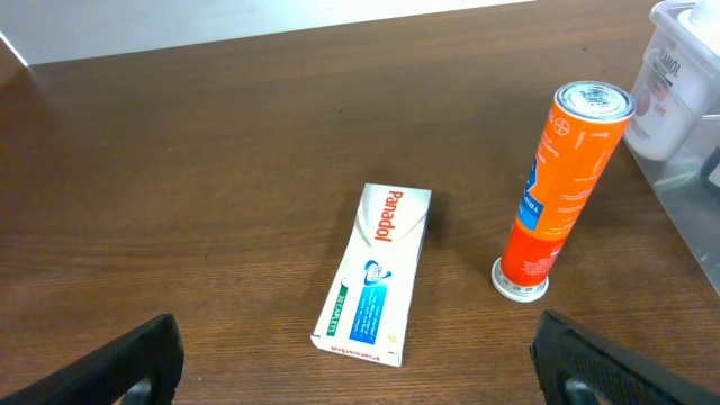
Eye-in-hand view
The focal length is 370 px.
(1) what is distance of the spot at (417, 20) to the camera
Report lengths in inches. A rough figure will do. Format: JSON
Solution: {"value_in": 21}
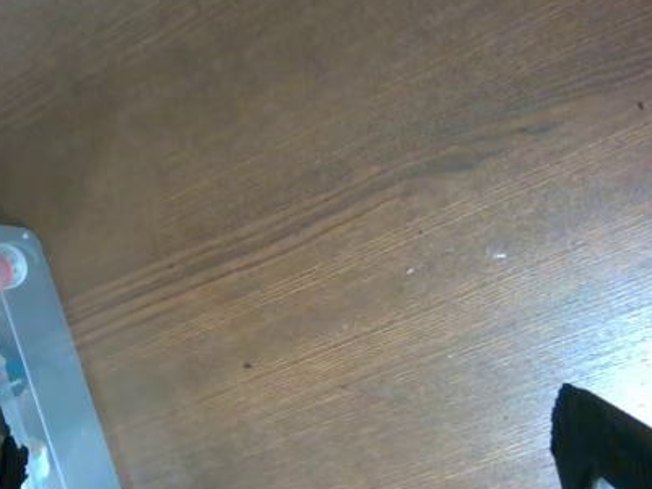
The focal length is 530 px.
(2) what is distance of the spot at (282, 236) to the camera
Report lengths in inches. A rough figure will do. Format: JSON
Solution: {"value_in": 14}
